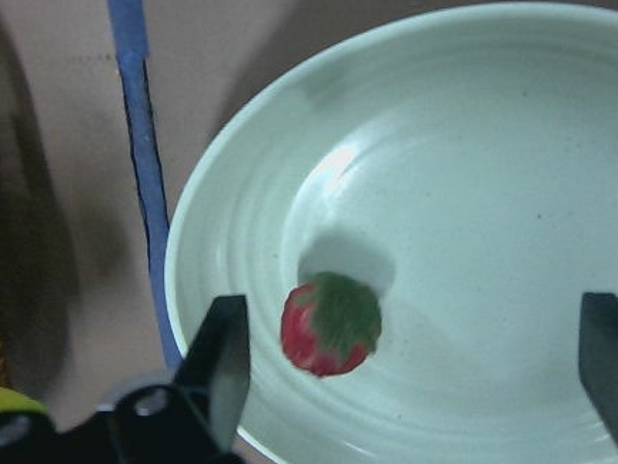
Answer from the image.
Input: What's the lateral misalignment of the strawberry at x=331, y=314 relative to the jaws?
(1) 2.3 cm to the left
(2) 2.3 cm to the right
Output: 1
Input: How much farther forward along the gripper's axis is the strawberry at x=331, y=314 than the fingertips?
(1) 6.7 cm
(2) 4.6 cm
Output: 2
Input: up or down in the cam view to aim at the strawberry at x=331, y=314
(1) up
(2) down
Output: 2
